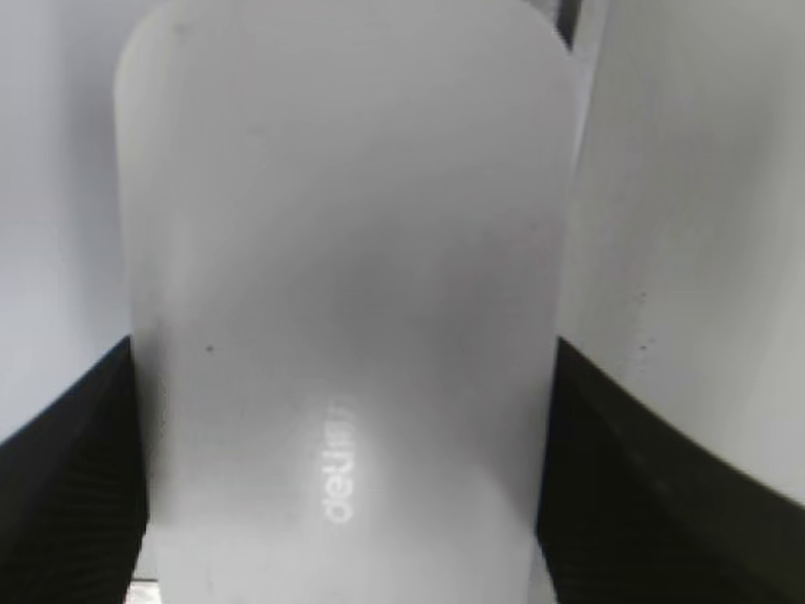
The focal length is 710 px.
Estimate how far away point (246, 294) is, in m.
0.098
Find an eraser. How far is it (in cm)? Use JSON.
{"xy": [343, 301], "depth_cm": 9.8}
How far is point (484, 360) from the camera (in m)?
0.100
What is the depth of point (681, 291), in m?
0.152
